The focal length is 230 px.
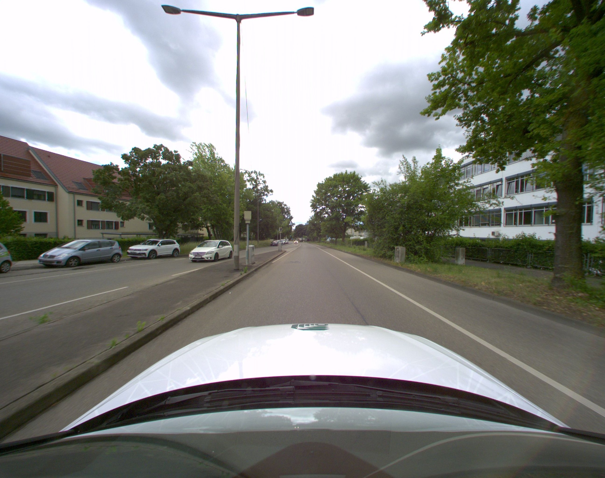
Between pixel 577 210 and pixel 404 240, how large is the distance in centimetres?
840

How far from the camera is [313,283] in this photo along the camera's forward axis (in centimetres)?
784

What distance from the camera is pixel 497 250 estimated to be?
14.3 m

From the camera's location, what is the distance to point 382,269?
11196mm

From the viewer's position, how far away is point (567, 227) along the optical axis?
5597 mm

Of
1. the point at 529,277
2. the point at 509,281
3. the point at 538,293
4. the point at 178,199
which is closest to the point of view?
the point at 538,293

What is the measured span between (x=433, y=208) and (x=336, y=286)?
952 centimetres

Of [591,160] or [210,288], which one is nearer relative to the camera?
[591,160]

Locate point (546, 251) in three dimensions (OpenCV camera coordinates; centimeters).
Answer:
(1183, 68, 1116)

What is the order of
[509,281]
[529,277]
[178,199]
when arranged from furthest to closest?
1. [178,199]
2. [529,277]
3. [509,281]

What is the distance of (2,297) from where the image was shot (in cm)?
609

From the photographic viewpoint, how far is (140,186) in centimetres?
2029

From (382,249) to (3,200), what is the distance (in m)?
33.3

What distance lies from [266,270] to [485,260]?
1449 centimetres

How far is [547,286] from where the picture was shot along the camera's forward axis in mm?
5709

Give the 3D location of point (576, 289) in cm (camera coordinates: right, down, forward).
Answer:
(555, 104, 465)

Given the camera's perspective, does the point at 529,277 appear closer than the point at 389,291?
No

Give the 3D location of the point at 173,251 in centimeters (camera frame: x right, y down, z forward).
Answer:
(-1230, 131, 2090)

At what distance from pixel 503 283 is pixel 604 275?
1.96 m

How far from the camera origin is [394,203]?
14249 millimetres

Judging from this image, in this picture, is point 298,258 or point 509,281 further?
point 298,258

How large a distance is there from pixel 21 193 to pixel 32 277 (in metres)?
30.6

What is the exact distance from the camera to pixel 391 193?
14409mm
